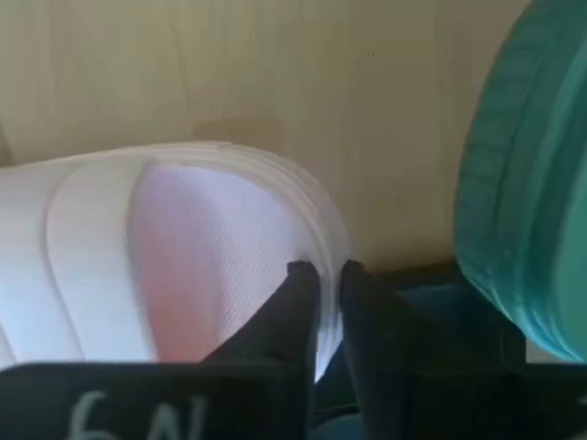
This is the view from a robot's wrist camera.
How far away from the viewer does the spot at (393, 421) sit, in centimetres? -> About 6.8 centimetres.
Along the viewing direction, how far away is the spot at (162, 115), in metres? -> About 0.210 metres.
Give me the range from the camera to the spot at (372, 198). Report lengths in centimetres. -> About 24.2 centimetres.
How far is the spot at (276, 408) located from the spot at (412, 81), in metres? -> About 0.225 metres.
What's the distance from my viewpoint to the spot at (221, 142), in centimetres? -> About 21.8 centimetres.
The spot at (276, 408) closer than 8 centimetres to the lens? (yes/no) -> Yes.
